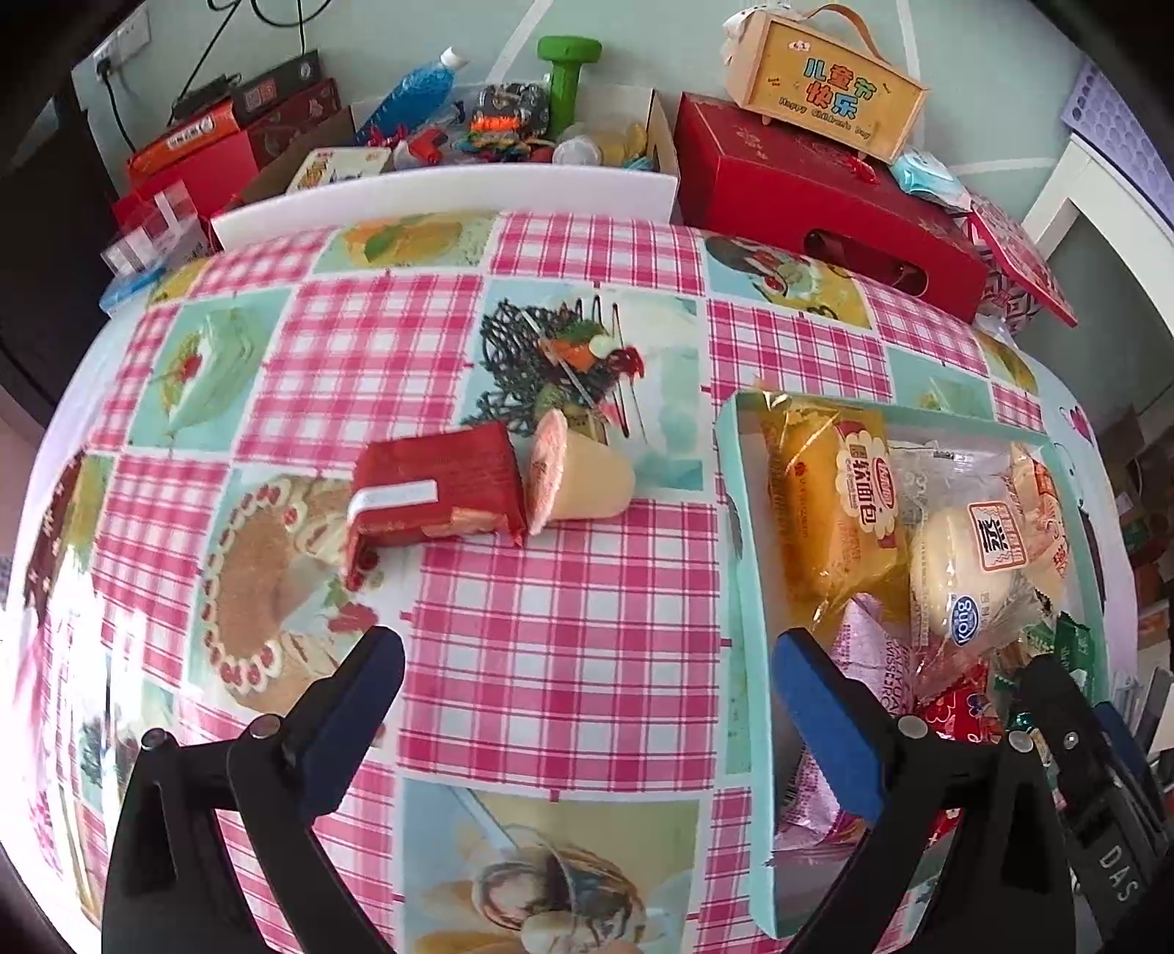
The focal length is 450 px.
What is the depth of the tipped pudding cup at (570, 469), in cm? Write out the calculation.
True span ≈ 4.2 cm
Endpoints: (527, 474), (631, 463)
Apparent span = √((631 - 527)² + (474 - 463)²) = 105 px
Depth = focal length × true span / apparent span = 450 × 4.2 / 105 = 18.0 cm
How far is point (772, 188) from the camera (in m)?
0.284
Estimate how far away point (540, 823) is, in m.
0.140
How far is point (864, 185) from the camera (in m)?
0.299
